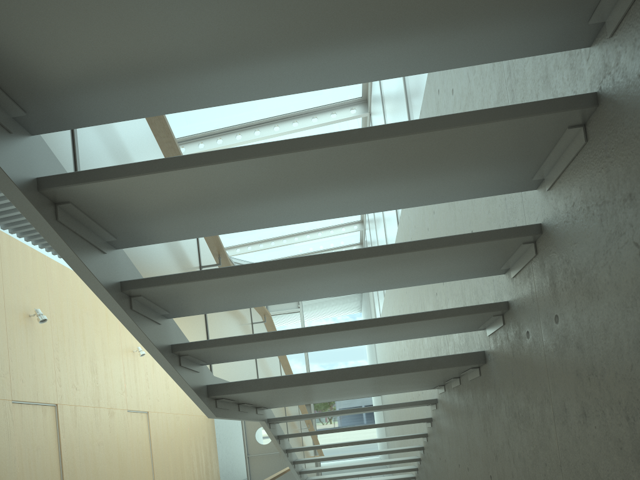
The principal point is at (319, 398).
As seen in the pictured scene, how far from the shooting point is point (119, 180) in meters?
1.46

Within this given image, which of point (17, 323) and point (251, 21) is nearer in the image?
point (251, 21)

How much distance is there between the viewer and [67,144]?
67.5 inches

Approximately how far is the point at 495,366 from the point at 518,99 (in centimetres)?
119

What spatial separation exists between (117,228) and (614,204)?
4.87 feet

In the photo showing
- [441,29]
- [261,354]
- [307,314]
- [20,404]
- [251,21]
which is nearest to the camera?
[251,21]

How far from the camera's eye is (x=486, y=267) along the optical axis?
2175mm

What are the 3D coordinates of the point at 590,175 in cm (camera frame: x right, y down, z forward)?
(74, -61, 145)

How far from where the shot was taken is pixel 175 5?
1.10m

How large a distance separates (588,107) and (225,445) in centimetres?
1404

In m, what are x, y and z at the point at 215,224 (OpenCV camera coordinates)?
(-0.36, -0.60, 1.83)

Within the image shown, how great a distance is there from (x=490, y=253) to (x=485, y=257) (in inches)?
1.9

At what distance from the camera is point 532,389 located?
213 cm

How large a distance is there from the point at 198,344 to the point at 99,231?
74cm

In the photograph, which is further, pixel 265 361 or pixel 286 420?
pixel 265 361

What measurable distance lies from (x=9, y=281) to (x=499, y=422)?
20.3ft

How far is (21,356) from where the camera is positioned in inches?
256

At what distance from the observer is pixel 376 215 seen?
923cm

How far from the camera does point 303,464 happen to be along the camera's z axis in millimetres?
7385

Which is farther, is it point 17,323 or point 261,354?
point 17,323

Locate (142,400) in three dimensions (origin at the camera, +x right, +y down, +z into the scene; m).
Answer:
(-3.36, 0.03, 10.02)

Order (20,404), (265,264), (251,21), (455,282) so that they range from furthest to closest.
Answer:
1. (20,404)
2. (455,282)
3. (265,264)
4. (251,21)

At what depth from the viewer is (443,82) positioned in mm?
3022
